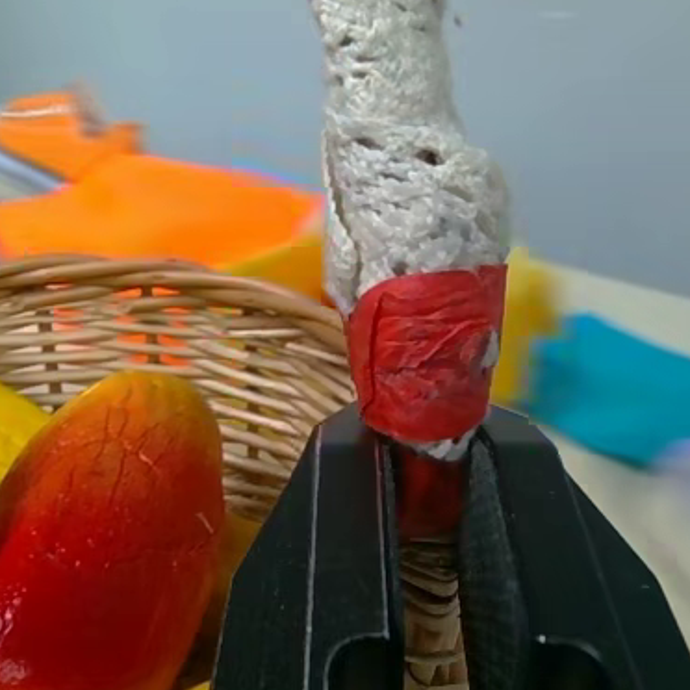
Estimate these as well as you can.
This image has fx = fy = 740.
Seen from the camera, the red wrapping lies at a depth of 2.9 in.
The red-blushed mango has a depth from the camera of 4.7 in.
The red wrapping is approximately 0.6 in in width.
